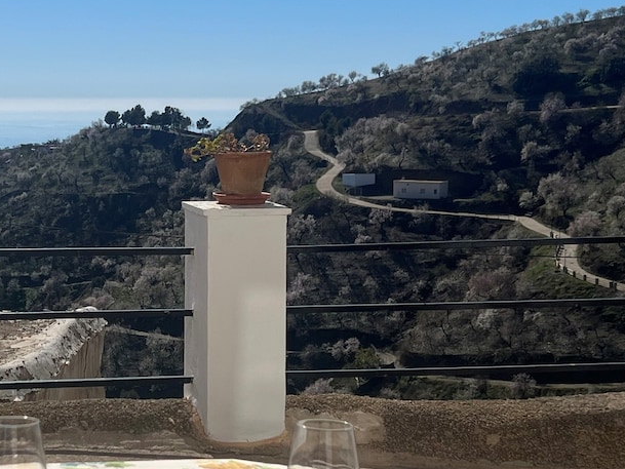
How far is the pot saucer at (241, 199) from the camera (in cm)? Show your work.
Edge pixels: (213, 196), (269, 198)
Real span ≈ 23.5 cm
Span in the image = √((269 - 213)² + (198 - 196)²) = 56 px
Focal length ≈ 970 px
Depth = focal length × real span / span in the image = 970 × 23.5 / 56 = 407.1 cm
